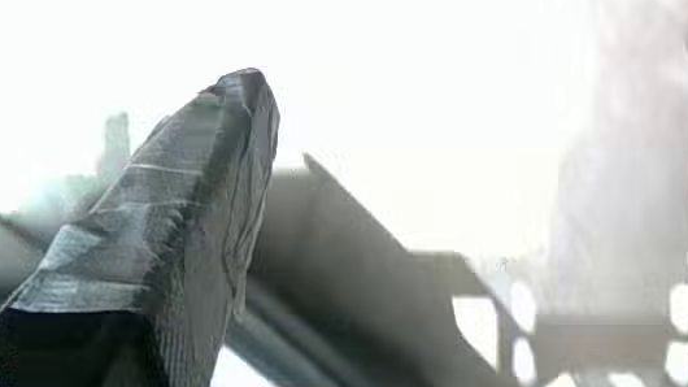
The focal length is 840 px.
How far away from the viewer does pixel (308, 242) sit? 687 mm.
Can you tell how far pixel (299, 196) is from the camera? 678 mm.
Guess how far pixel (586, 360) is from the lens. 669 mm.
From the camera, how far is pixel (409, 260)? 673 mm.
